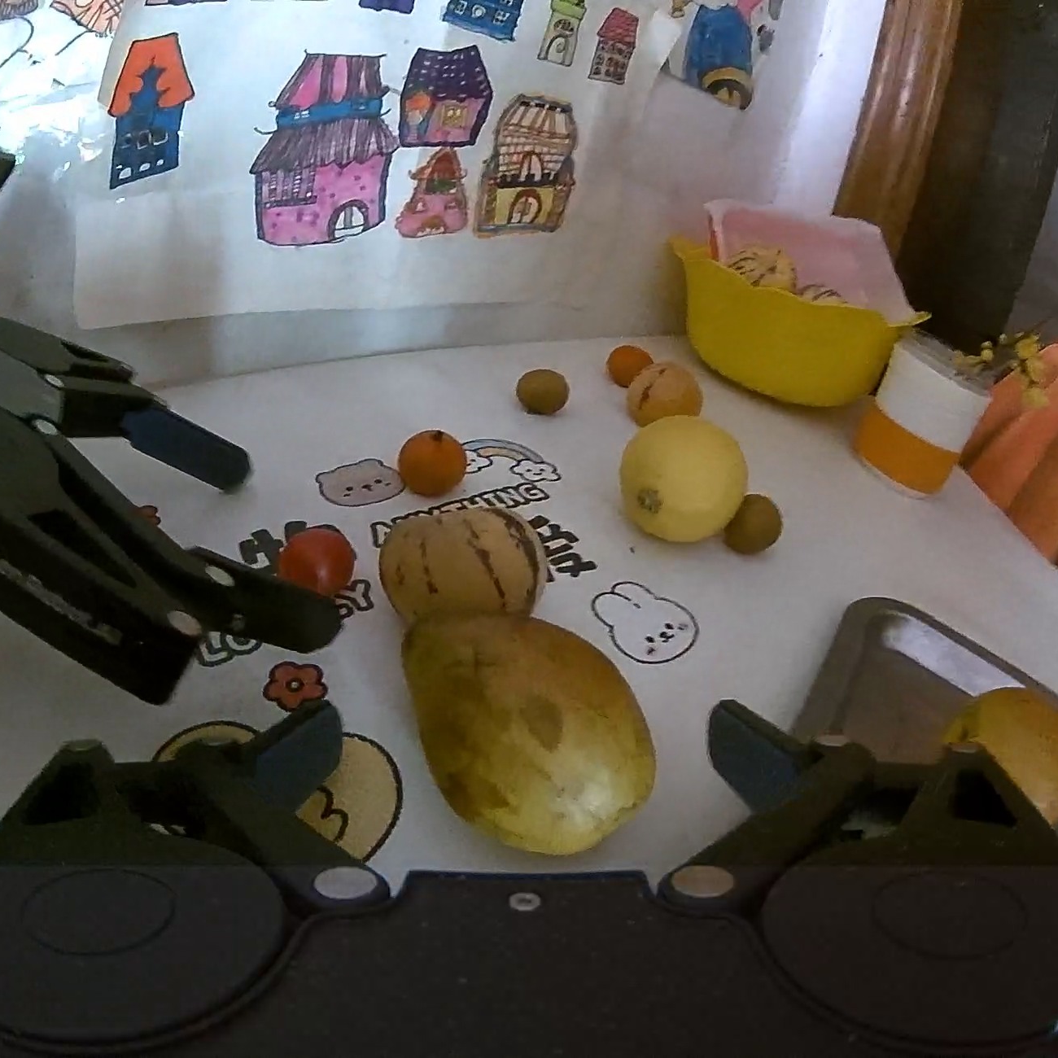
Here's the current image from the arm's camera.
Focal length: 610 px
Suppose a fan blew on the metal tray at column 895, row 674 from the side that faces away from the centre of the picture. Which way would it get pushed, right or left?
Left

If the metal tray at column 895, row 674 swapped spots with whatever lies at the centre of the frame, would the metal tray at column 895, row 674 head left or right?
Left

